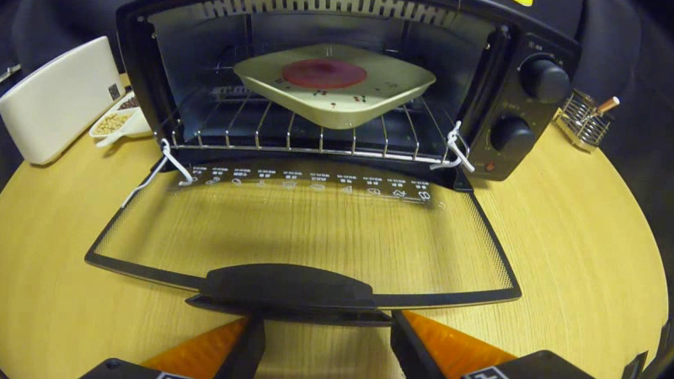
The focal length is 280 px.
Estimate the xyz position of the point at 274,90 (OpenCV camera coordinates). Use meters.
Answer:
(-0.044, -0.083, 0.185)

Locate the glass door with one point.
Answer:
(297,232)

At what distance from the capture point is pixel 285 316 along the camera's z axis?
0.490ft

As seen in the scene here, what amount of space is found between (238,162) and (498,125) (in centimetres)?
22.0

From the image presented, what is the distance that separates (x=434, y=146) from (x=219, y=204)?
0.613 ft

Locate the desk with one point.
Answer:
[29,290]

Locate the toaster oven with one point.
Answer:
[332, 4]

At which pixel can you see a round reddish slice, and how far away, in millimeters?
(324, 72), 214 millimeters

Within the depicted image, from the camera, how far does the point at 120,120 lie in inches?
10.77

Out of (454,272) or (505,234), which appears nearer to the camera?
(454,272)

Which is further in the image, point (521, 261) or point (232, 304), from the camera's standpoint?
point (521, 261)

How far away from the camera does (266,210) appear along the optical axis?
0.214 meters

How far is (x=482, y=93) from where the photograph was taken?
0.168m

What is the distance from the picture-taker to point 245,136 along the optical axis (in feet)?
0.697

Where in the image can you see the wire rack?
(297, 134)

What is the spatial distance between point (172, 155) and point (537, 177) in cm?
39.8

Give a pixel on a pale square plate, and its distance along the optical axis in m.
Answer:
[265, 82], 0.195 m

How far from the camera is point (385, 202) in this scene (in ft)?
0.744

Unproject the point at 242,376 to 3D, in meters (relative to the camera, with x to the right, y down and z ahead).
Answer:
(-0.040, 0.091, 0.087)

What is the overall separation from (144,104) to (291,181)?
147mm

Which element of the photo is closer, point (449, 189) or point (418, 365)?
point (418, 365)

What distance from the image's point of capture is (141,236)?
18.8cm

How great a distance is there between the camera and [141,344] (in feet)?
0.416
